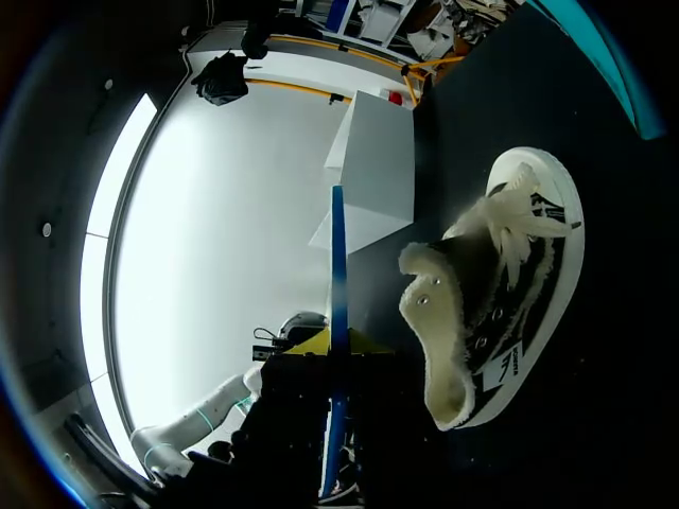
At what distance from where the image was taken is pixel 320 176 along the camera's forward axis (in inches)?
61.84

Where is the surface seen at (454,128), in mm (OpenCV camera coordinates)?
(177, -194, 280)

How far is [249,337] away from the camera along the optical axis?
1.446 meters

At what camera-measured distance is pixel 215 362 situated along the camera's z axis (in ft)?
4.465

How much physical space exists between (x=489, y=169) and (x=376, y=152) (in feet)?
0.720

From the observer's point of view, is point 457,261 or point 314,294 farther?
point 314,294

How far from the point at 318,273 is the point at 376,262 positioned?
43.37 inches

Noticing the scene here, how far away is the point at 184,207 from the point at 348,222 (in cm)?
155.1

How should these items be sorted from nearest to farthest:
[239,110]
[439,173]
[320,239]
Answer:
[439,173] < [320,239] < [239,110]

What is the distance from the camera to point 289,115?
151.3cm

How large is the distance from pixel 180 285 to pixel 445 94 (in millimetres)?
1810

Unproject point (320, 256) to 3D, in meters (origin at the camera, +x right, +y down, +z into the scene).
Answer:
(-0.143, 0.025, 1.582)

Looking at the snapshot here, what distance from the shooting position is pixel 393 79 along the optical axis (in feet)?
5.163

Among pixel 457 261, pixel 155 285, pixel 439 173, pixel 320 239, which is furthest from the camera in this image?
pixel 155 285

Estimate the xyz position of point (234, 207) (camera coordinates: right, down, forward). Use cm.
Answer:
(-75.7, -32.3, 145.5)

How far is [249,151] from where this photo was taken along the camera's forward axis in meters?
1.470

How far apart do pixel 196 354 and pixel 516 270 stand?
6.196 feet

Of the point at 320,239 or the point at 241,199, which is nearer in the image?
the point at 320,239

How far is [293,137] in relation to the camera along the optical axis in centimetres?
152.8

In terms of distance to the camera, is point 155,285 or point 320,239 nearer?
point 320,239

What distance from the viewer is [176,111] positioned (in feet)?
4.516

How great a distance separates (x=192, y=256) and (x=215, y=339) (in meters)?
0.639

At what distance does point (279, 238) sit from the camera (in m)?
1.522
